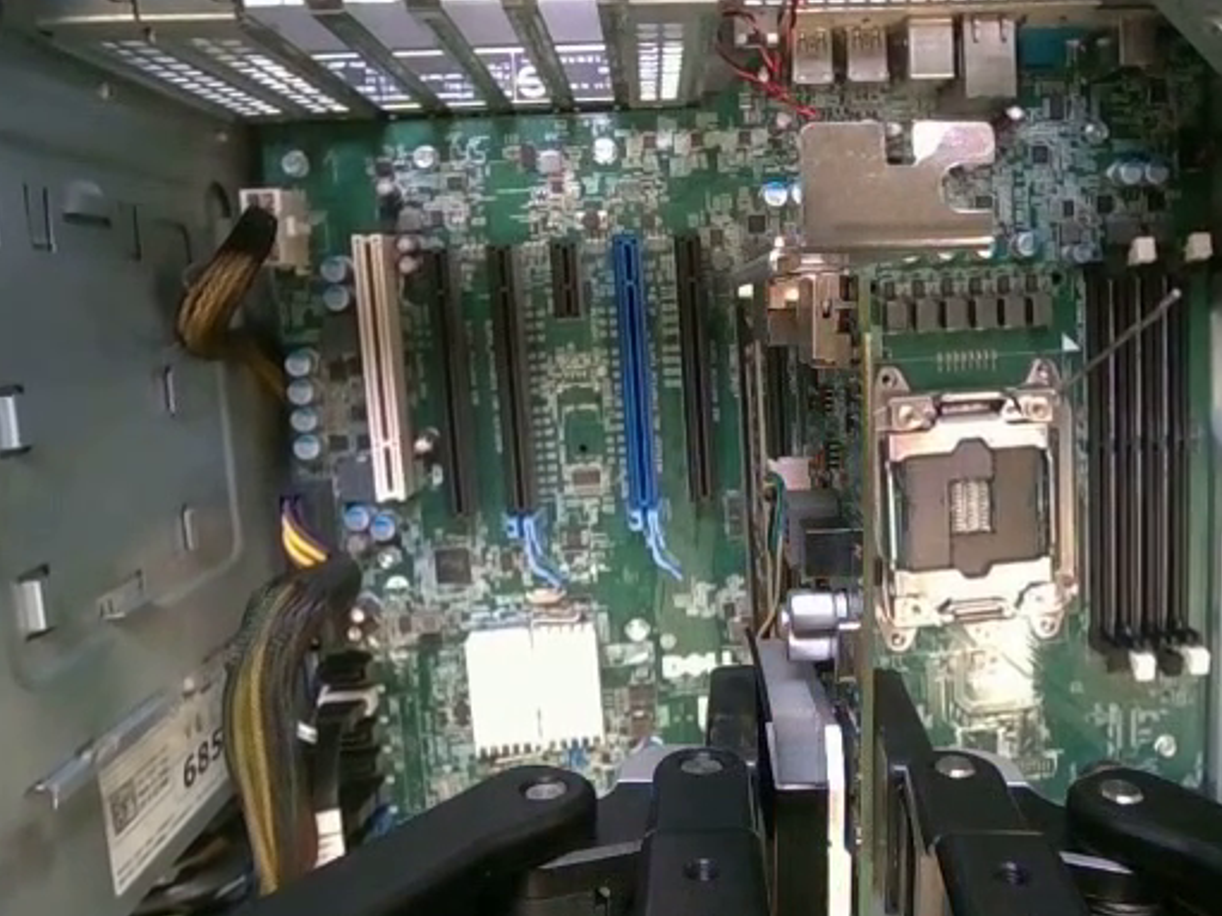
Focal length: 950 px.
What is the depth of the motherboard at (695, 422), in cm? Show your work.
Actual span ≈ 31.8 cm
Endpoints: (290, 434), (1203, 407)
Span in the image = √((1203 - 290)² + (434 - 407)²) = 913 px
Depth = focal length × actual span / span in the image = 950 × 31.8 / 913 = 33.1 cm
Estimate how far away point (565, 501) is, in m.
0.323
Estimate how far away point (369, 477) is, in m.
0.311
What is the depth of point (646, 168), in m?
0.313
